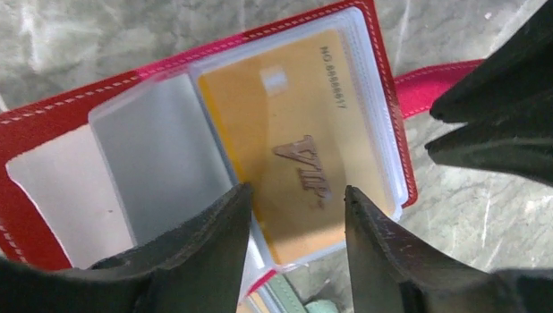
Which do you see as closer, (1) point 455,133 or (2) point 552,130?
(2) point 552,130

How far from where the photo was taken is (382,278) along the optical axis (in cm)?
6.4

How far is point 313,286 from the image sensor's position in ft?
0.635

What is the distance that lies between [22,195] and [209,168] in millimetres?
59

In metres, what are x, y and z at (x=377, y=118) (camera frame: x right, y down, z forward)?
(0.043, -0.016, 0.160)

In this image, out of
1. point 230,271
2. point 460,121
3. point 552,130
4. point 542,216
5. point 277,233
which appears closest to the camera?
point 552,130

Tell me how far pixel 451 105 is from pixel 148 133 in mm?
107

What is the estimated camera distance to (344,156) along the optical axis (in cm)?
15.7

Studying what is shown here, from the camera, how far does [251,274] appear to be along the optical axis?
167 millimetres

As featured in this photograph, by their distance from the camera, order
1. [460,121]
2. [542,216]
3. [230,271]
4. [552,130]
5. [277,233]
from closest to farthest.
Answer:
1. [552,130]
2. [230,271]
3. [460,121]
4. [277,233]
5. [542,216]

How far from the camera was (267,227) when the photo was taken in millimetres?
159

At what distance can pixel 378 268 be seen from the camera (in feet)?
0.235

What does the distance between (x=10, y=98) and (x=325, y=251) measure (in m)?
0.131

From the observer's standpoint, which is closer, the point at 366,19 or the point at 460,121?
the point at 460,121

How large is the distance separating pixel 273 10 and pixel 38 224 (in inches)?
4.45

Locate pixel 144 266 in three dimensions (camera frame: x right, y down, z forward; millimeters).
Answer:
(-25, 21, 76)

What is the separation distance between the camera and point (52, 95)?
5.61 inches

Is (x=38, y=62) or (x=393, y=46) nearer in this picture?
(x=38, y=62)

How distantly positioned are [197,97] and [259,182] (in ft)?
0.130

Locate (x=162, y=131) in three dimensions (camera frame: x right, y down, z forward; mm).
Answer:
(-40, -9, 142)

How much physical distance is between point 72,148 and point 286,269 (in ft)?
0.311

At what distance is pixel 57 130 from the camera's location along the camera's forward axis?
0.427 feet

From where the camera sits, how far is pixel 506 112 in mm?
100
